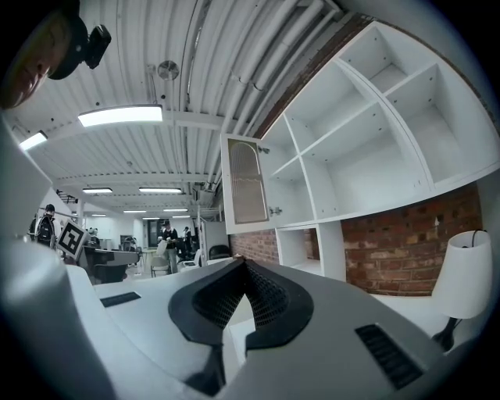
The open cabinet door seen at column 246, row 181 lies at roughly 70 centimeters from the camera.
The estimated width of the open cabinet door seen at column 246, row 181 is 29 centimeters.
